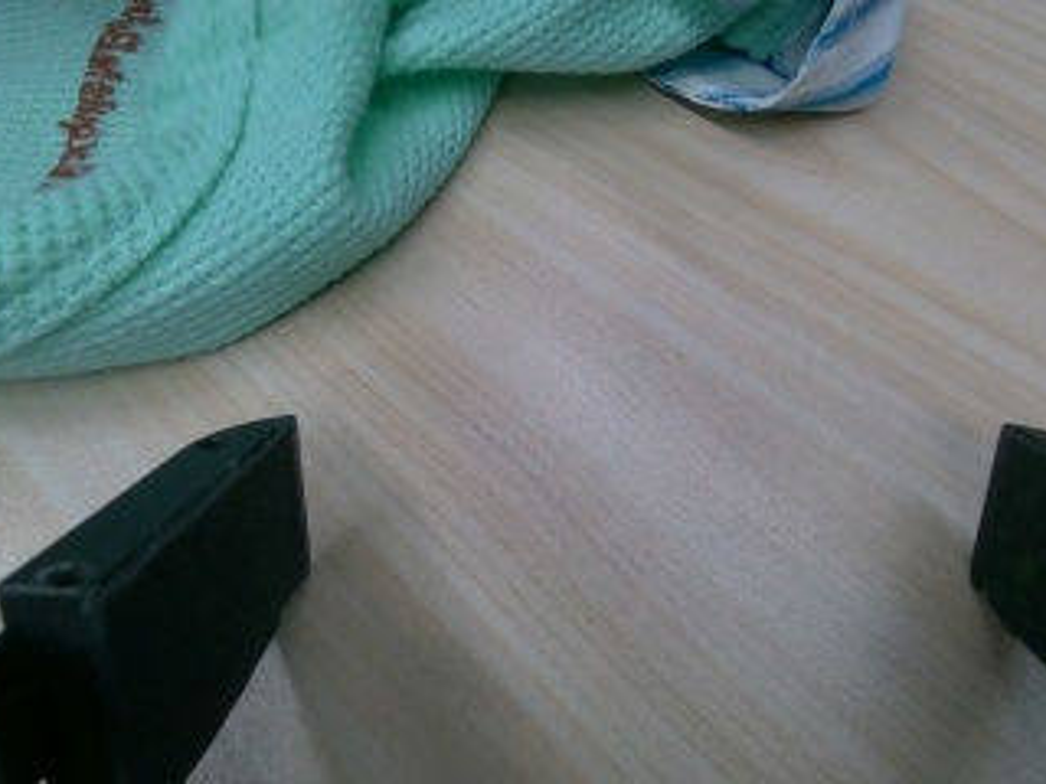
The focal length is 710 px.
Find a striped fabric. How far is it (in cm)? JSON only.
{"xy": [812, 70], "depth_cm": 12.5}
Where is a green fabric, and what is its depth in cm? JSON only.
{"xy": [286, 132], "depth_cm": 11.1}
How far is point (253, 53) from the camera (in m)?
0.120
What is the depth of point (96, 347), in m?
0.106
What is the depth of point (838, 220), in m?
0.127
